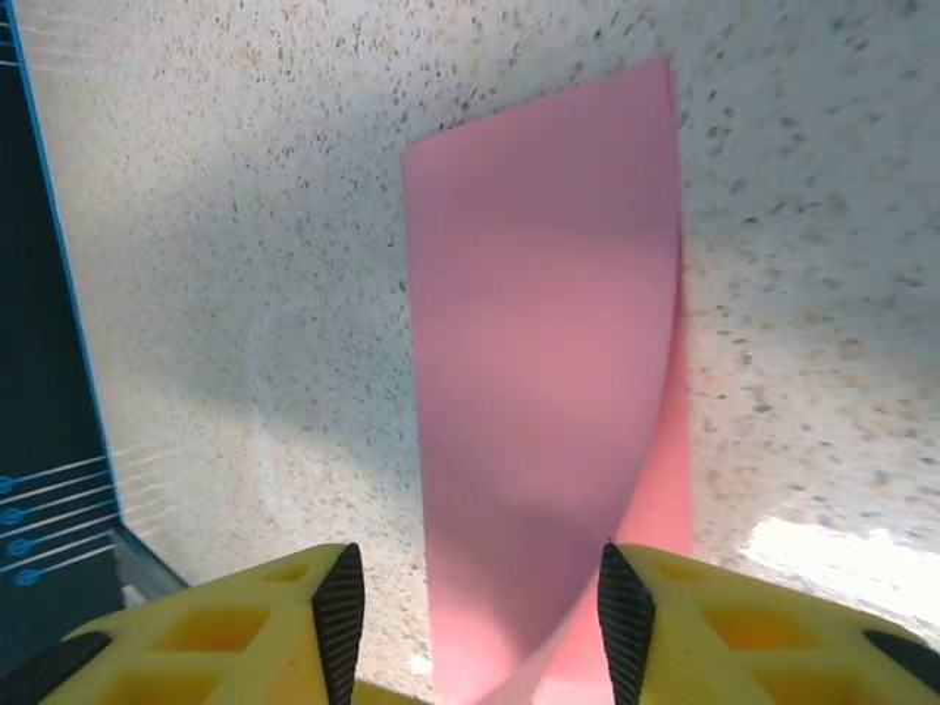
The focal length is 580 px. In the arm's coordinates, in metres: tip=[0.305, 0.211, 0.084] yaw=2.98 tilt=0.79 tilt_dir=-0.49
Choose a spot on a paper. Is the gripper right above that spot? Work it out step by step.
Paper: at (536, 338)
Spot straight below the gripper: (687, 442)
Gap right in the image: about -0.048 m
Gap up in the image: about 0.022 m
Image right, in the arm's axes = (cos(yaw), sin(yaw)) = (cos(2.98), sin(2.98)) = (-0.987, 0.161)
Image up, in the arm's axes = (-sin(yaw), cos(yaw)) = (-0.161, -0.987)
Move = gap right * image right + gap up * image up = -0.048 * (-0.987, 0.161) + 0.022 * (-0.161, -0.987) = (0.044, -0.029) m
Target = tip + move = (0.305, 0.211) + (0.044, -0.029) = (0.349, 0.182) m
Length of the move = sqrt(0.044^2 + (-0.029)^2) = 0.053 m
Lined up (within 0.02 m)? 0.053 >= 0.02, so no
